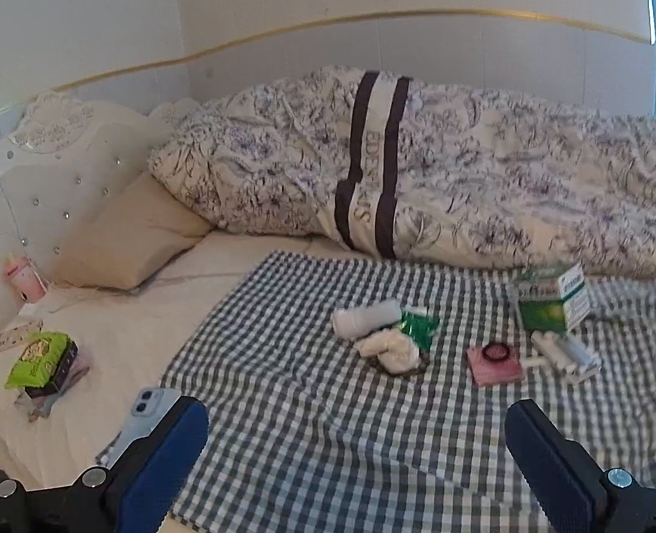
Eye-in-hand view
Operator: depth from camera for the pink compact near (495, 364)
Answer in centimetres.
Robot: 43.2
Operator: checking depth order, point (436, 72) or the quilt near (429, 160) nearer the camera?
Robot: quilt near (429, 160)
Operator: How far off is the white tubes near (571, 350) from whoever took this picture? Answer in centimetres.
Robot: 40.3
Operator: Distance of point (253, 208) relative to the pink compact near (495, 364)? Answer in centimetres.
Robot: 61.9
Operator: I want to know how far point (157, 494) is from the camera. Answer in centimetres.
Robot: 7.0
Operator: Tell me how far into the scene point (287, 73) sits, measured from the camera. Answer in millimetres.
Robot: 1395
